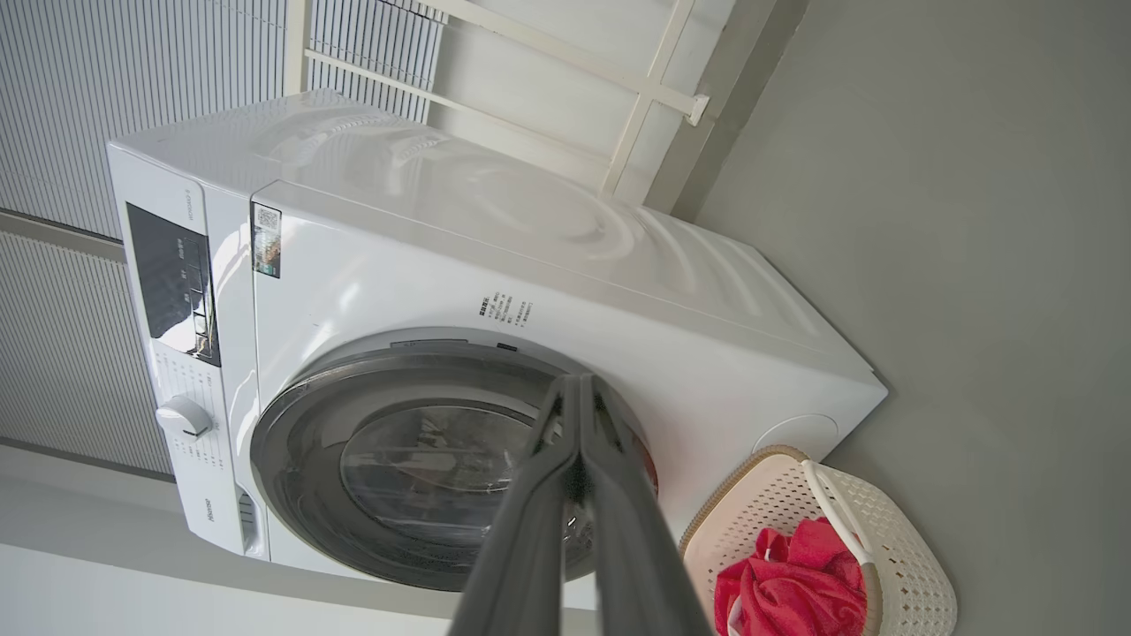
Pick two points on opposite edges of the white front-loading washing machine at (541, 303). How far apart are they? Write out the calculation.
True size ≈ 86.6 cm
Endpoints: (154, 394), (758, 253)
Apparent size = √((758 - 154)² + (394 - 253)²) = 620 px
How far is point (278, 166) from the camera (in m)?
0.425
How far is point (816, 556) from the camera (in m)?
0.429
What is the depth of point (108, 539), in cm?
173.7
